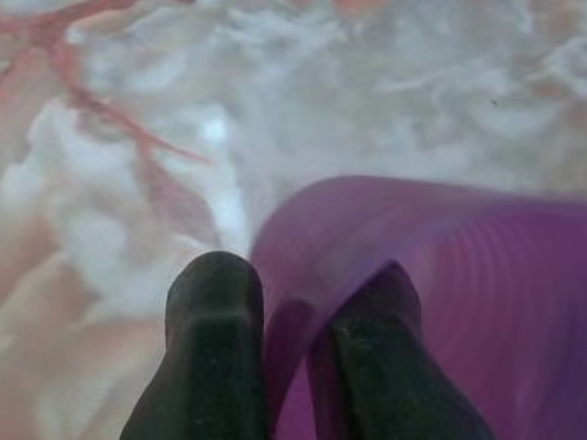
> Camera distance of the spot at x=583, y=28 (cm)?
26.6 centimeters.
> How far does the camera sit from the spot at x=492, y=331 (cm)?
12.7 centimeters.
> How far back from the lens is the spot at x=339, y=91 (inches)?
9.0 inches.
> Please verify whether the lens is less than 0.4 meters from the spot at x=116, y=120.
Yes.
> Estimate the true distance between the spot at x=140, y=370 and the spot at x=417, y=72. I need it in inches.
6.2 inches.
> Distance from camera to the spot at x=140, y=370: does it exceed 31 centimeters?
No.
